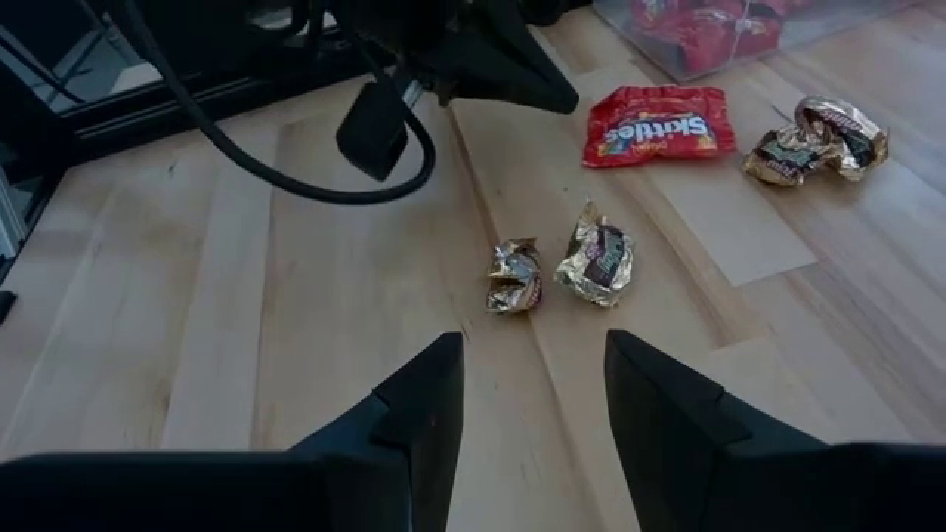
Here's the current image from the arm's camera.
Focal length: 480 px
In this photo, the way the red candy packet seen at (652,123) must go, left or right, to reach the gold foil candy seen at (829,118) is right.
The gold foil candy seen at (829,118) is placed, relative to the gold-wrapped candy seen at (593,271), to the right in this shot.
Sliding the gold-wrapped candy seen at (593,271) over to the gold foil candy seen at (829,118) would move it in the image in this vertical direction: up.
